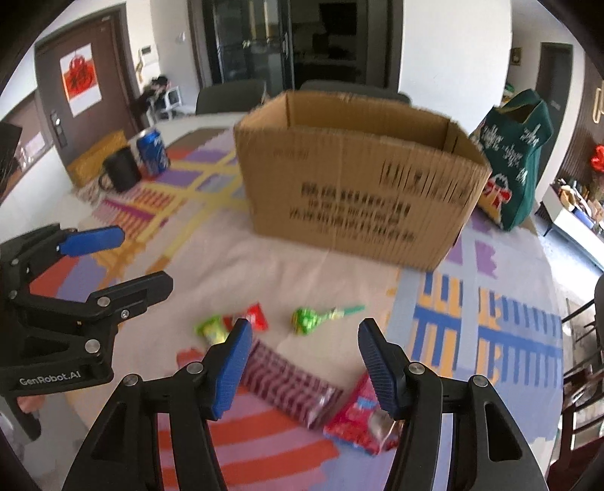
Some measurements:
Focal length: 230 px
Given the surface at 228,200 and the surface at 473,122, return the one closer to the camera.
Comparing how far the surface at 228,200 and the surface at 473,122 are from the camera, the nearer is the surface at 228,200.
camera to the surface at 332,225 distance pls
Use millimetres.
The surface at 332,225 lies at roughly 240 millimeters from the camera.
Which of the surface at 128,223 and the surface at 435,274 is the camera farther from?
Of the surface at 128,223 and the surface at 435,274, the one sitting further away is the surface at 128,223.
